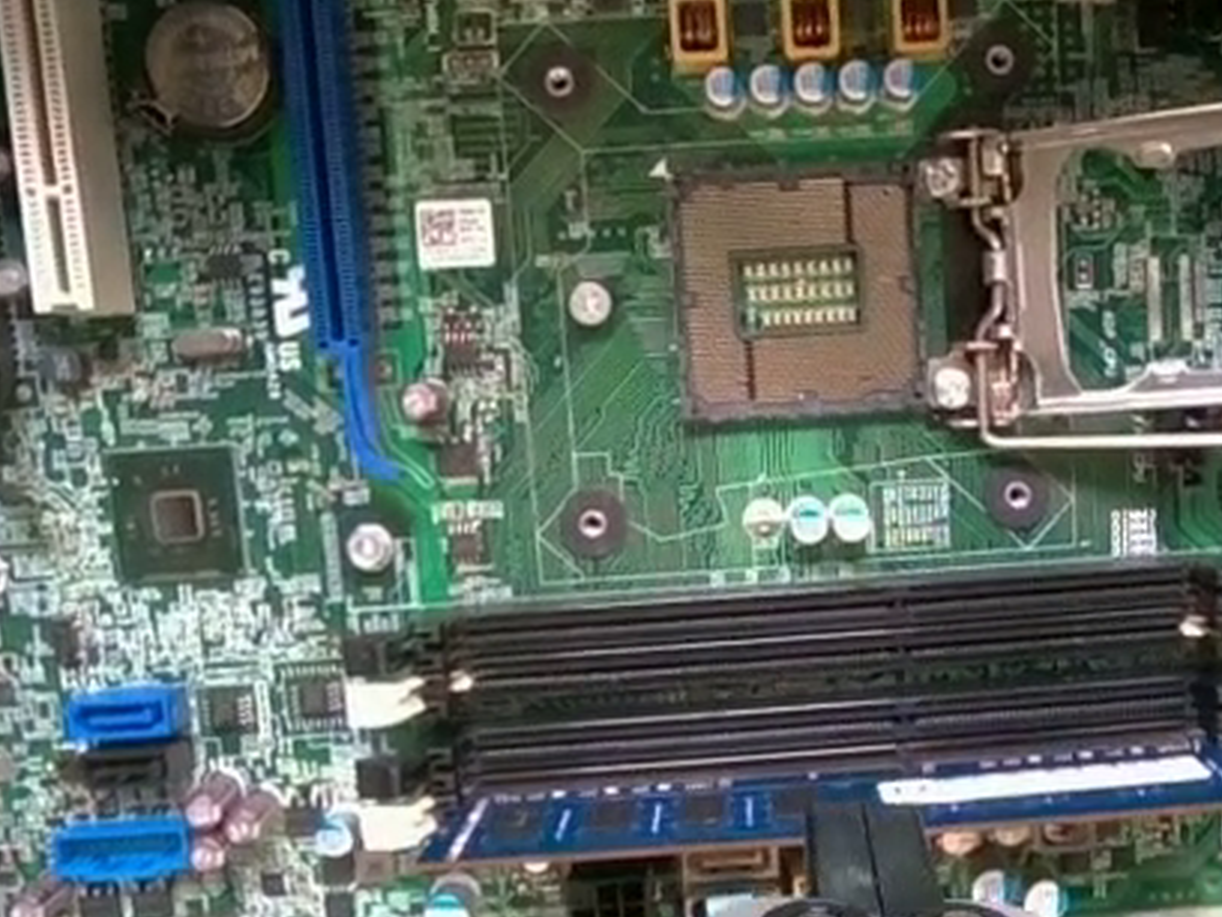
How much is the width of the square processor socket @ (792, 262), in mm? No need to be exact.
=> 40
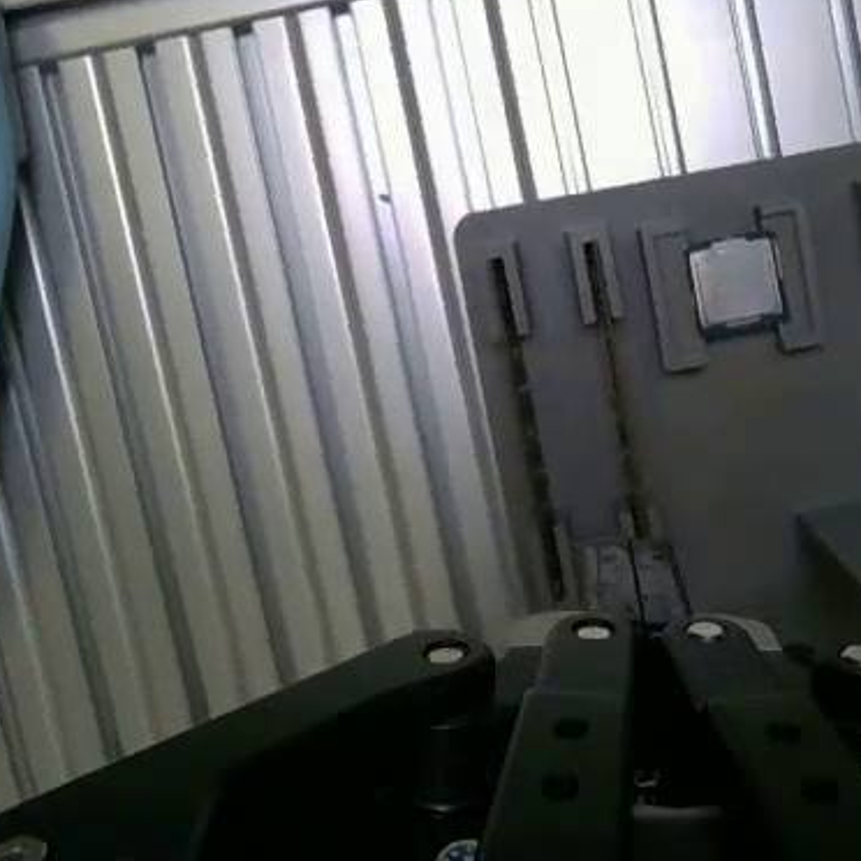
How much is the width of the small square silver chip @ (737, 281), in mm? No need to be exact.
=> 34
